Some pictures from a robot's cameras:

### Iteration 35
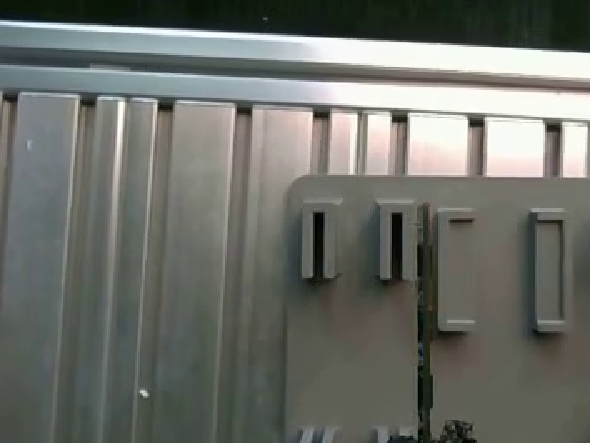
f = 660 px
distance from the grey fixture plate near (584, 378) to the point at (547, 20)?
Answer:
Approximately 949 mm
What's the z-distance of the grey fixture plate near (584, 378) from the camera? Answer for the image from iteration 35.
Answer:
Approximately 314 mm
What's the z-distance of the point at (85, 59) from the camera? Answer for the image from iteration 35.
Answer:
Approximately 349 mm

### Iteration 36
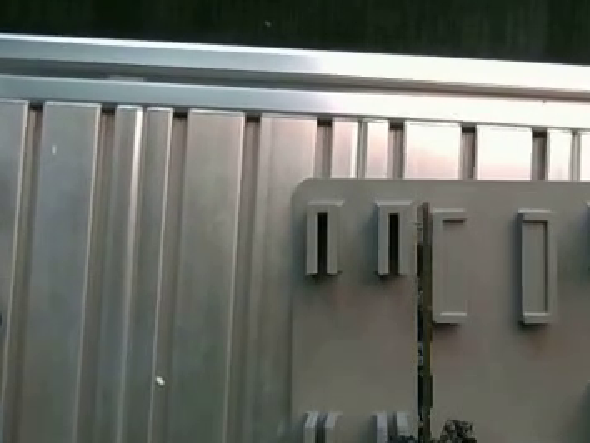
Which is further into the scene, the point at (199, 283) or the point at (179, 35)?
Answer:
The point at (179, 35)
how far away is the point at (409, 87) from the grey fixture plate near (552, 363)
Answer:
Approximately 169 mm

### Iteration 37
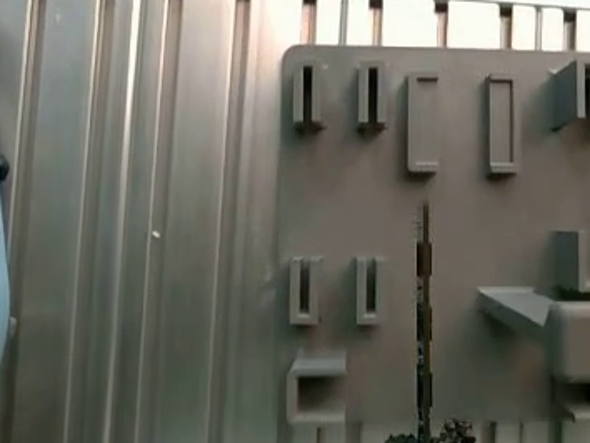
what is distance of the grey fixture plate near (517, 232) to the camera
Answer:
Approximately 373 mm
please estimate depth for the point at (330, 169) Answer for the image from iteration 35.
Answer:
Approximately 332 mm
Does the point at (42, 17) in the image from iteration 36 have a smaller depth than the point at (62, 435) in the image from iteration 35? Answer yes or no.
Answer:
No
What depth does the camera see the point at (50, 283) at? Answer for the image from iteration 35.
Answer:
Approximately 346 mm
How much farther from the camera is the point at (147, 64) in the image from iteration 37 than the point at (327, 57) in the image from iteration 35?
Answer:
63 mm
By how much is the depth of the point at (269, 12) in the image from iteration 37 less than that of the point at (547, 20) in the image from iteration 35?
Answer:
711 mm
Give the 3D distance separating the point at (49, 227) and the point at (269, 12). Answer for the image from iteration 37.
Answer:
Approximately 178 mm
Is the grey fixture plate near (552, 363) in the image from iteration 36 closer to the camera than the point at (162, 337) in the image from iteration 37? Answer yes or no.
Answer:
Yes
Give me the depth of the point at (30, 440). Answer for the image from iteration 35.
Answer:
Approximately 347 mm
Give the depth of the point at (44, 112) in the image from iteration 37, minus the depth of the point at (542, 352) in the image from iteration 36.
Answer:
57 mm
